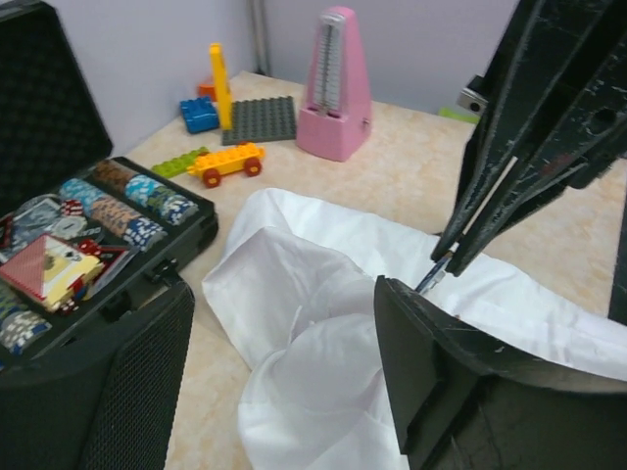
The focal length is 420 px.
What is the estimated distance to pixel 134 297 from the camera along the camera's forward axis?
0.45m

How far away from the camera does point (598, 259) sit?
0.51 m

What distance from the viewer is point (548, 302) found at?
0.46 meters

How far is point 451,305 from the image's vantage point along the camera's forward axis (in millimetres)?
466

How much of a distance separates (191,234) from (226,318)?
0.374ft

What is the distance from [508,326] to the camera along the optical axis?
448 millimetres

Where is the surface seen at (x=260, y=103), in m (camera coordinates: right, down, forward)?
(-0.100, -0.244, 0.779)

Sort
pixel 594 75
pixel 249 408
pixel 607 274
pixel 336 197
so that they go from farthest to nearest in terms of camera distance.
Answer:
1. pixel 336 197
2. pixel 607 274
3. pixel 249 408
4. pixel 594 75

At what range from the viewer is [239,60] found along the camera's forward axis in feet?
2.90

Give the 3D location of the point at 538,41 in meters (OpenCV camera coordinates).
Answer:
(0.083, -0.072, 0.161)

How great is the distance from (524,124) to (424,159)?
49.9cm

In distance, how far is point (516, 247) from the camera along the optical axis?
530 millimetres

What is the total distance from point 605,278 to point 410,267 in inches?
8.72

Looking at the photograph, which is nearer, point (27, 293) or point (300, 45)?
point (27, 293)

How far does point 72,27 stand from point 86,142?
157mm

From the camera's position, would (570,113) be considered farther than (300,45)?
No

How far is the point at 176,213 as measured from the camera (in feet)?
1.63

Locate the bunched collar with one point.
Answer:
[307,323]
